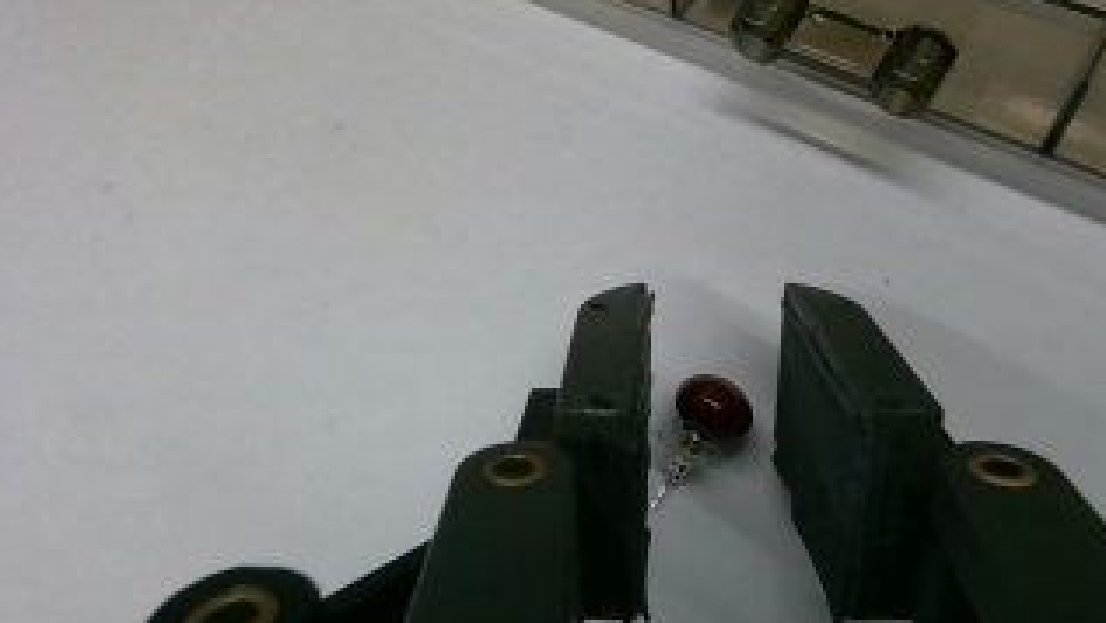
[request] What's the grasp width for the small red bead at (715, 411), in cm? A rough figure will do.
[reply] 1 cm
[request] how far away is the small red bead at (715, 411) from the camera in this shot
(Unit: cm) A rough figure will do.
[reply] 10 cm
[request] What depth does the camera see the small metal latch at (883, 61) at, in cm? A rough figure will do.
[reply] 12 cm
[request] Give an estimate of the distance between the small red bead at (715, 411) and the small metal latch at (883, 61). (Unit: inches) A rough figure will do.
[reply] 2 in
